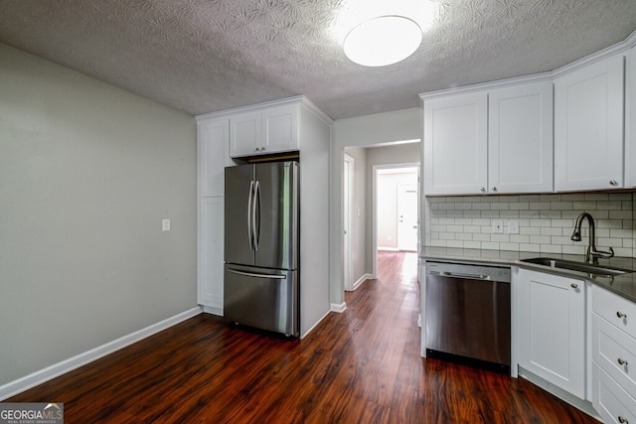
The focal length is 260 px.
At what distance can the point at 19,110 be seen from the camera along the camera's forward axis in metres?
1.88

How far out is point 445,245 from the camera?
271 centimetres

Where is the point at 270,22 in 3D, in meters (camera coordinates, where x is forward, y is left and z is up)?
(1.58, 0.28, 1.14)

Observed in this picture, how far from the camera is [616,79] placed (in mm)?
1792

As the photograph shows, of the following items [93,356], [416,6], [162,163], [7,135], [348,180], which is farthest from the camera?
[348,180]

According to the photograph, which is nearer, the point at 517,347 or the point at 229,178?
the point at 517,347

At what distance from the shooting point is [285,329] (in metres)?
2.61

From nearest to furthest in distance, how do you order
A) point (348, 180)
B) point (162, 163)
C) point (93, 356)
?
point (93, 356), point (162, 163), point (348, 180)

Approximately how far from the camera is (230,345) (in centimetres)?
254

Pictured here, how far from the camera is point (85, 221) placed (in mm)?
2246

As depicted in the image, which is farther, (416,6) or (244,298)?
(244,298)

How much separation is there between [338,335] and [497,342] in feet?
4.61

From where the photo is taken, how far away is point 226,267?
9.64 ft

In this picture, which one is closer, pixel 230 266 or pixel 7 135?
pixel 7 135

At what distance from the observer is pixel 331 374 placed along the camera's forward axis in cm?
209

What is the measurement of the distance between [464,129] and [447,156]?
0.27 meters

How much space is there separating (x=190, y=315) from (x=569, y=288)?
359cm

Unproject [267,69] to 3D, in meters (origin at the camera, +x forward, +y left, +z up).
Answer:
(2.12, 0.40, 1.15)

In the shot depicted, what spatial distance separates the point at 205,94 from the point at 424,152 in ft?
7.32

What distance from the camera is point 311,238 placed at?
113 inches

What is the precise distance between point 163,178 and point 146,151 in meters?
0.31

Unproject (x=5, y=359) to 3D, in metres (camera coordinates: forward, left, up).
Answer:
(1.81, 2.15, -1.02)

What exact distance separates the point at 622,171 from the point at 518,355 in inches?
58.7
